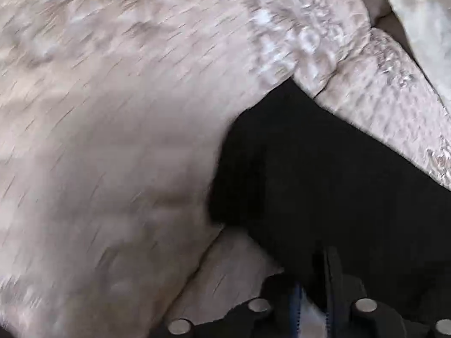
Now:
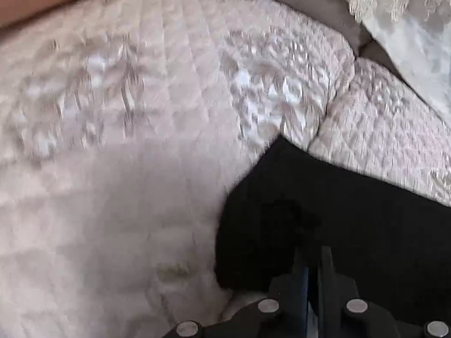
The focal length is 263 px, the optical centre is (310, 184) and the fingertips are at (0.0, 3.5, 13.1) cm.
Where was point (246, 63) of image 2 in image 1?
[268, 4]
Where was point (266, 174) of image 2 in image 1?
[273, 112]
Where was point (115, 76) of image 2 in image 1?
out of view
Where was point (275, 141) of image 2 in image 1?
[285, 81]
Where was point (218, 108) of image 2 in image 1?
[234, 40]
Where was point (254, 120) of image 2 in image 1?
[269, 58]
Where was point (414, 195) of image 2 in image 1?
[411, 165]
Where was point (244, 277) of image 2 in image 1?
[237, 217]
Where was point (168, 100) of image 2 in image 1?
[185, 22]
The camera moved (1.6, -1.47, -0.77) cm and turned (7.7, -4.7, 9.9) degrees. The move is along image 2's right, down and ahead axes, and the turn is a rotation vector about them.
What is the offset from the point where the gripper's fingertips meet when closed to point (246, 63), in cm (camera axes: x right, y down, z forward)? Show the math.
Match in image 1: (268, 4)
Lens distortion: too large to triangulate
Estimated depth ≈ 25.6 cm
Right of the camera ≈ -6.9 cm
Down from the camera ≈ -13.1 cm
From the fingertips = (right, down, depth) - fingertips = (-6.9, -13.1, 25.6) - (0.0, 3.5, 13.1) = (-6.9, -16.6, 12.5) cm
Is that point where the fingertips would close? no
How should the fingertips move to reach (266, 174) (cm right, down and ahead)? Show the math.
Match in image 1: (273, 112)
Lens distortion: small
Without the rotation = (273, 112) rotated by (-7.7, 4.7, -9.9) degrees = (287, 154)
Disparity in x = 287 - 266 = 21 px
Pixels from centre = 287 - 310 = -23 px
Depth = (focal length × move right - pixels from centre × move ahead) / disparity = (263 × 1.6 - (-23) × (-0.77)) / 21 = (420.8 - 17.71) / 21 = 403.09 / 21 = 19.2 cm
Right of the camera = (x - centre x) × depth / focal length = (266 - 310) × 19.2 / 263 = -3.2 cm
Down from the camera = (y - centre y) × depth / focal length = (174 - 184) × 19.2 / 263 = -0.7 cm
From the fingertips = (right, down, depth) - fingertips = (-3.2, -0.7, 19.2) - (0.0, 3.5, 13.1) = (-3.2, -4.2, 6.1) cm
Is that point where the fingertips would close? no
